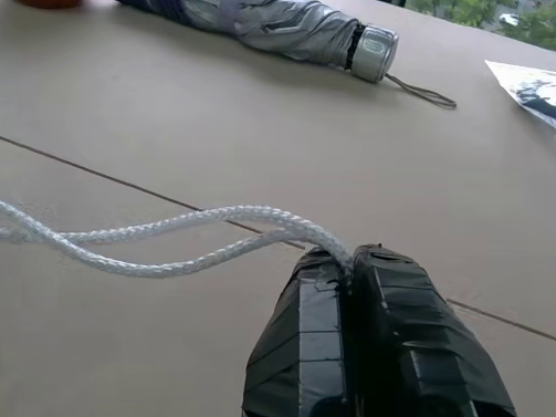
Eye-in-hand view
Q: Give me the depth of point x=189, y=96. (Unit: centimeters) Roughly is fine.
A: 27
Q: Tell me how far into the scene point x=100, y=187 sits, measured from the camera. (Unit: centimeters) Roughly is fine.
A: 20
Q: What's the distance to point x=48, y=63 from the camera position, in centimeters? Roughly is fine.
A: 27
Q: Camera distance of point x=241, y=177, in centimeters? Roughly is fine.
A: 22
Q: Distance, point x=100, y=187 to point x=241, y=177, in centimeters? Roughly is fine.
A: 6
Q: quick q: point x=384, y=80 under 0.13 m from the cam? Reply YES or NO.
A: NO
